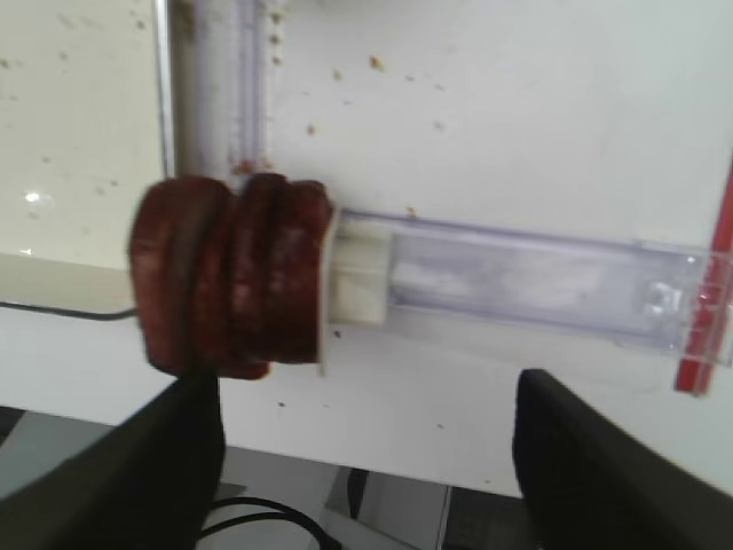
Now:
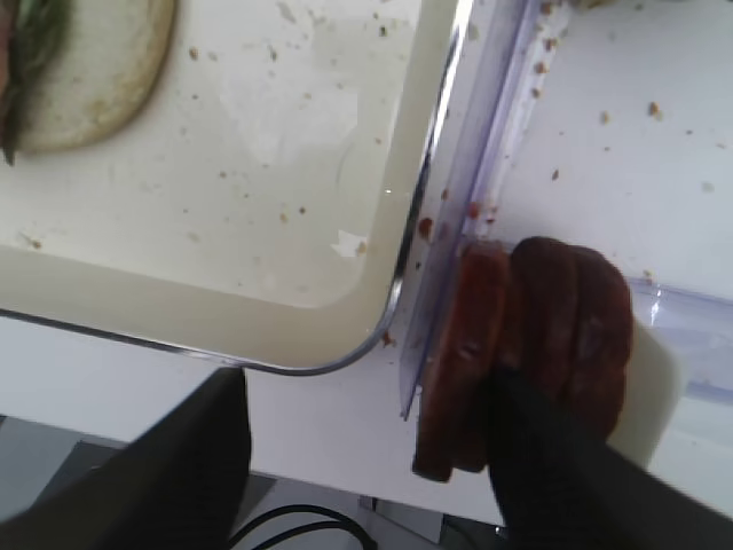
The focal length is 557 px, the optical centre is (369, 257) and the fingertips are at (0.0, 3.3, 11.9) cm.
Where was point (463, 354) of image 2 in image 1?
[142, 251]
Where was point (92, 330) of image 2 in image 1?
out of view
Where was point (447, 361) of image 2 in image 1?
[132, 259]
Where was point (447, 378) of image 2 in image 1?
[135, 273]
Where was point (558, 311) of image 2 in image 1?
[244, 218]
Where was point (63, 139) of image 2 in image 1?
out of view
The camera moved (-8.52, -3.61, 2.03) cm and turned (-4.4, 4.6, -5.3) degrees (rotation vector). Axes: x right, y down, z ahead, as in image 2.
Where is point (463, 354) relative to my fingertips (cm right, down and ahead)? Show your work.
Same point in image 1: (142, 251)
Lens distortion: small
With the camera's turn undone = (142, 251) rotated by (4.4, -4.6, 5.3) degrees = (90, 183)
Shift in x = 90 - 463 = -373 px
Pixels from centre = 90 - 369 = -279 px
Depth = (focal length * move right - pixels from centre * move ahead) / shift = (557 * (-8.52) - (-279) * 2.03) / (-373) = (-4745.64 - (-566.37)) / (-373) = -4179.27 / (-373) = 11.2 cm
Right of the camera = (x - centre x) * depth / focal length = (463 - 369) * 11.2 / 557 = 1.9 cm
Down from the camera = (y - centre y) * depth / focal length = (354 - 257) * 11.2 / 557 = 2.0 cm
From the fingertips = (right, down, depth) - fingertips = (1.9, 2.0, 11.2) - (0.0, 3.3, 11.9) = (1.9, -1.3, -0.7) cm
Is that point where the fingertips would close? maybe
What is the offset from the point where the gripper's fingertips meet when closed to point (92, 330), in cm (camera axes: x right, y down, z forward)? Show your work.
Same point in image 1: out of view, so can't triangulate
Depth ~ 16.3 cm
Right of the camera = (x - centre x) * depth / focal length = (92 - 369) * 16.3 / 557 = -8.1 cm
Down from the camera = (y - centre y) * depth / focal length = (330 - 257) * 16.3 / 557 = 2.1 cm
From the fingertips = (right, down, depth) - fingertips = (-8.1, 2.1, 16.3) - (0.0, 3.3, 11.9) = (-8.1, -1.2, 4.4) cm
Is that point where the fingertips would close? no
